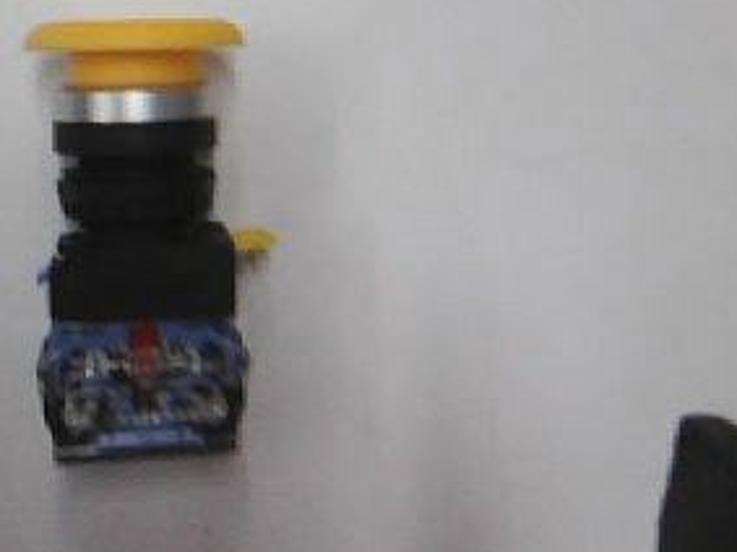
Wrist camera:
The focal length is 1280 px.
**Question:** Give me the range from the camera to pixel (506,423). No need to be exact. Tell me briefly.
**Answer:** Around 10 inches.

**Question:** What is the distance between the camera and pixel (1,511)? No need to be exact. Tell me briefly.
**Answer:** Approximately 9 inches.

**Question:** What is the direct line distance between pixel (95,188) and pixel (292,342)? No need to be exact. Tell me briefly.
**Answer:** Looks like 2 inches.

